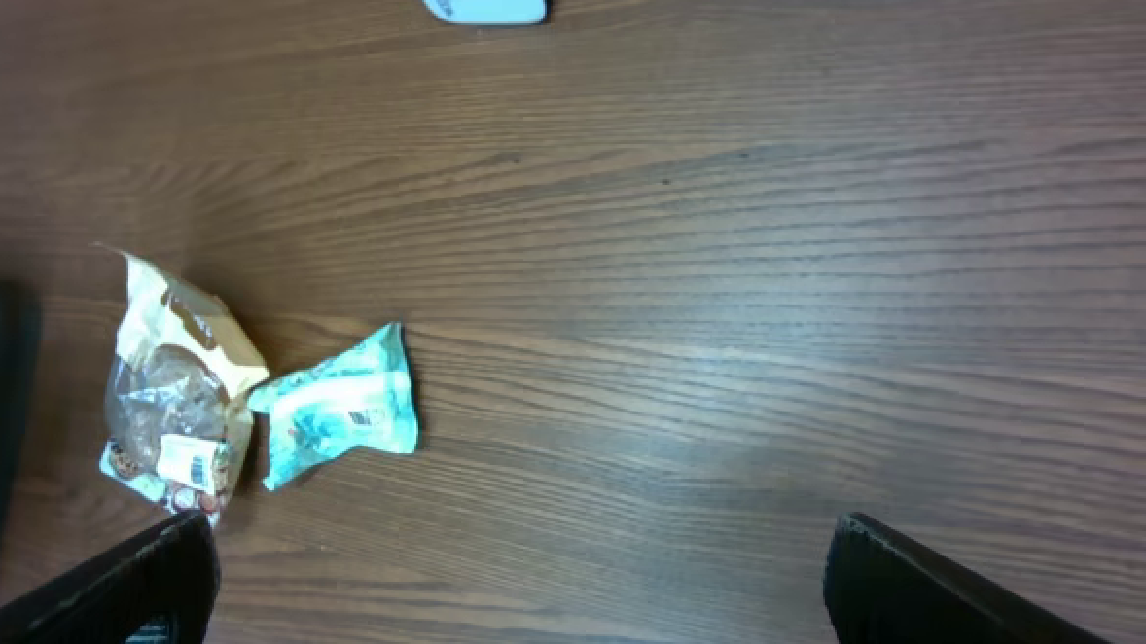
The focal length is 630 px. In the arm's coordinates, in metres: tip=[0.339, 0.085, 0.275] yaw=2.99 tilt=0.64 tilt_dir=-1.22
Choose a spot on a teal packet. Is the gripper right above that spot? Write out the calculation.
Teal packet: at (339, 405)
Spot straight below the gripper: (689, 435)
Gap right in the picture ≈ -0.216 m
Gap up in the picture ≈ 0.016 m
Picture right, in the arm's axes = (cos(yaw), sin(yaw)) = (cos(2.99), sin(2.99)) = (-0.989, 0.151)
Picture up, in the arm's axes = (-sin(yaw), cos(yaw)) = (-0.151, -0.989)
Move = gap right × picture right + gap up × picture up = -0.216 × (-0.989, 0.151) + 0.016 × (-0.151, -0.989) = (0.211, -0.048) m
New position = tip + move = (0.339, 0.085) + (0.211, -0.048) = (0.550, 0.037) m
Distance to move = √(0.211² + (-0.048)²) = 0.216 m
Lined up (within 0.02 m)? 0.216 ≥ 0.02, so no
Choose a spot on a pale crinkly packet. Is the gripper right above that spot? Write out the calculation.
Pale crinkly packet: at (187, 364)
Spot straight below the gripper: (689, 435)
Gap right in the picture ≈ -0.338 m
Gap up in the picture ≈ 0.042 m
Picture right, in the arm's axes = (cos(yaw), sin(yaw)) = (cos(2.99), sin(2.99)) = (-0.989, 0.151)
Picture up, in the arm's axes = (-sin(yaw), cos(yaw)) = (-0.151, -0.989)
Move = gap right × picture right + gap up × picture up = -0.338 × (-0.989, 0.151) + 0.042 × (-0.151, -0.989) = (0.328, -0.093) m
New position = tip + move = (0.339, 0.085) + (0.328, -0.093) = (0.667, -0.008) m
Distance to move = √(0.328² + (-0.093)²) = 0.341 m
Lined up (within 0.02 m)? 0.341 ≥ 0.02, so no
